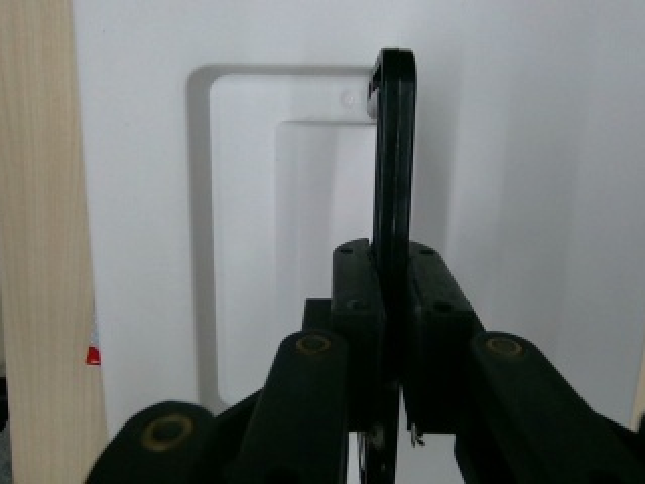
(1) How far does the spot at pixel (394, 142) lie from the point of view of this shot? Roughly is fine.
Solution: 0.09 meters
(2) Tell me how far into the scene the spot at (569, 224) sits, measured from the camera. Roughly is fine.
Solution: 0.16 meters
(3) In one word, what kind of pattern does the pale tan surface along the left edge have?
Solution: Woodgrain
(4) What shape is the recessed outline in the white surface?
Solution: It looks like a rectangle with rounded corners.
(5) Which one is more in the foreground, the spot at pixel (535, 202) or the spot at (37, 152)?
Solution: The spot at pixel (535, 202)
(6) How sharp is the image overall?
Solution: Slightly soft and grainy
